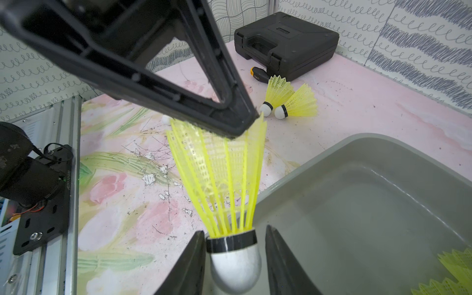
Find the gripper displacement, left-right and up-down in the camera view, that aligns it with the black case at (287, 43). Reply in plain English.
=> I'd say 13.1cm right and 11.4cm up.
how far sideways is the shuttlecock at (300, 106) from the tool tip
Reply in plain English.
=> Best guess: 13.1cm right.
Is the shuttlecock at (300, 106) still farther away than 60cm along the line the tool tip is pointing?
=> No
